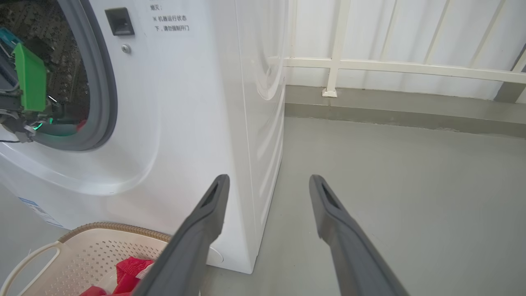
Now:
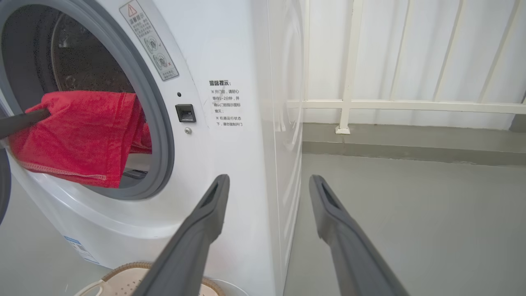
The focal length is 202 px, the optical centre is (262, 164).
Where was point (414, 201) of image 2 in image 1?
[395, 165]
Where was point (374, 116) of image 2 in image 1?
[362, 80]
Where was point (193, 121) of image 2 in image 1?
[130, 33]
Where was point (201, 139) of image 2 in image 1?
[143, 59]
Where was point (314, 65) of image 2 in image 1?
[303, 17]
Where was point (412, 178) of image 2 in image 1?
[395, 144]
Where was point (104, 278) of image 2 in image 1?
[61, 240]
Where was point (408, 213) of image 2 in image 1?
[389, 176]
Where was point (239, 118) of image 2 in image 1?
[184, 18]
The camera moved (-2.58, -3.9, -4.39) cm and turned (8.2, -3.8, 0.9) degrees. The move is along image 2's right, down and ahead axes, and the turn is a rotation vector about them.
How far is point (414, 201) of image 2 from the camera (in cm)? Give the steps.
Same point in image 1: (395, 165)
Lens distortion: small
With the camera's turn undone = (395, 165) rotated by (-8.2, 3.8, -0.9) degrees = (417, 193)
Parallax in y = 193 - 201 = -8 px, too small to triangulate
Estimated depth ≈ 75.2 cm
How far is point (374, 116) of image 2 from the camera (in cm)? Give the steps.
Same point in image 1: (362, 80)
Lens distortion: small
With the camera's turn undone = (362, 80) rotated by (-8.2, 3.8, -0.9) degrees = (373, 108)
Parallax in y = 108 - 116 = -8 px, too small to triangulate
Estimated depth ≈ 116.8 cm
